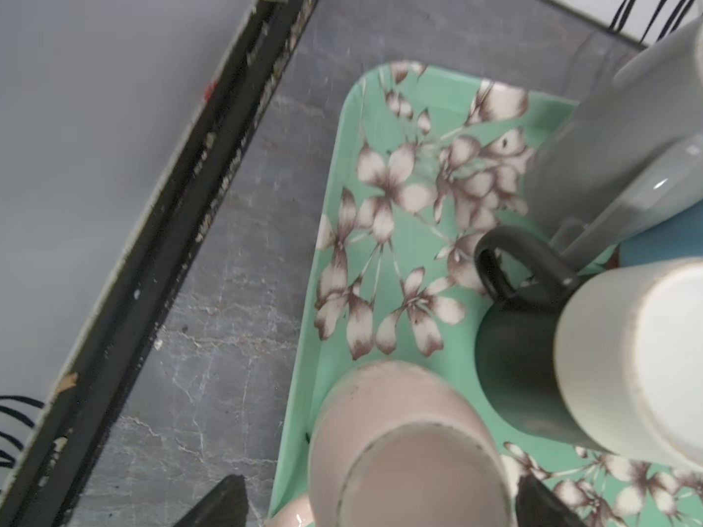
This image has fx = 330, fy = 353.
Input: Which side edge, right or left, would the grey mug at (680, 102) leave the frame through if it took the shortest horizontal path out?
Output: Right
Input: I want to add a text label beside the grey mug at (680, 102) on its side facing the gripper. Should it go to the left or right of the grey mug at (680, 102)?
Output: Left
